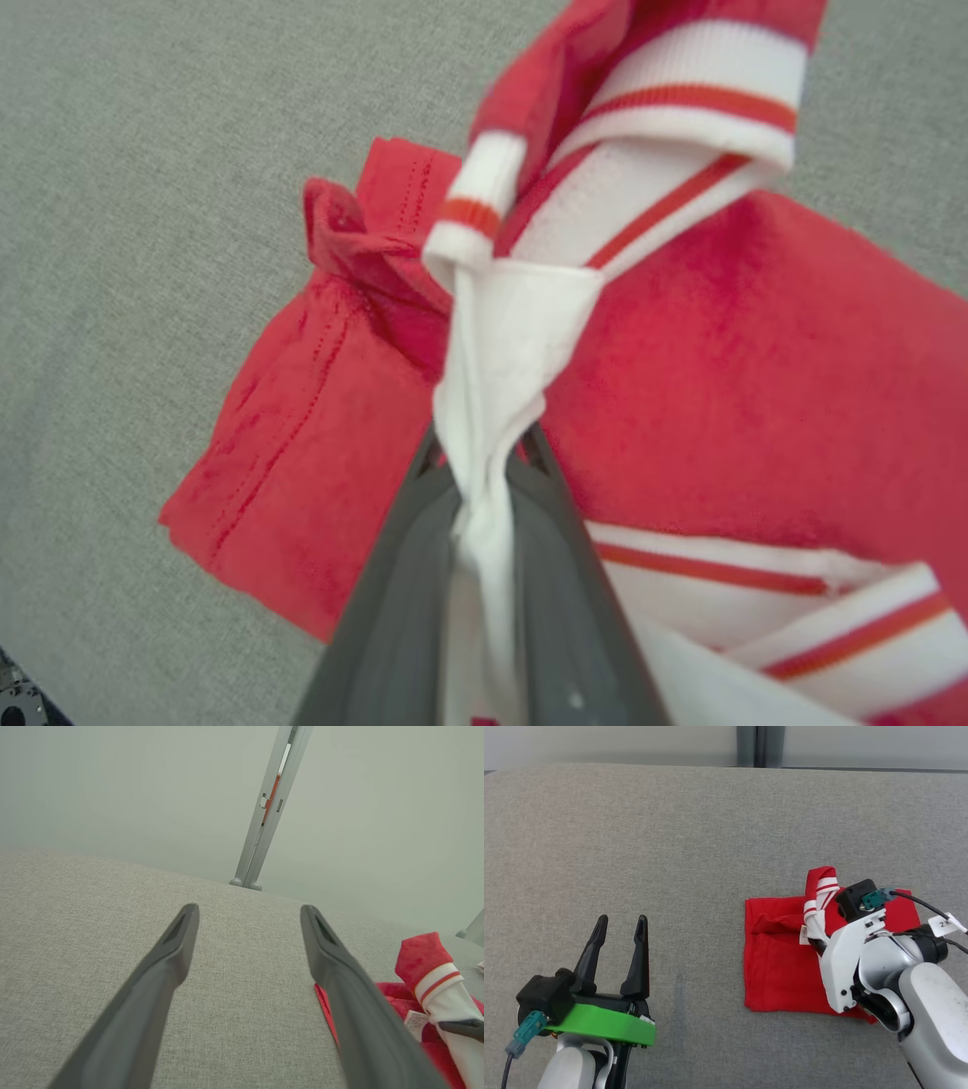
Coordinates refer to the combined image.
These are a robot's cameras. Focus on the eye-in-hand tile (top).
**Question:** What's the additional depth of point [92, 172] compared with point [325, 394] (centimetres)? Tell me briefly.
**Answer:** Estimated 4.8 cm.

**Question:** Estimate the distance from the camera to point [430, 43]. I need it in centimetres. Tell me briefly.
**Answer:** Roughly 18.6 cm.

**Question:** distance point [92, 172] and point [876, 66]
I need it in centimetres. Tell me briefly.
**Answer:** Just about 29.7 cm.

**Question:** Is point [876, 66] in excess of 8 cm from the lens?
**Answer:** Yes.

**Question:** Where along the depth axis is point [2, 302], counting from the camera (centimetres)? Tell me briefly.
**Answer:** 19.0 cm from the camera.

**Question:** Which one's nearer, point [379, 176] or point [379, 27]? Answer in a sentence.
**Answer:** Point [379, 176] is nearer the lens.

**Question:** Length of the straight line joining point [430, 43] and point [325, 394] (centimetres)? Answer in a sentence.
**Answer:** It's about 13.9 cm.

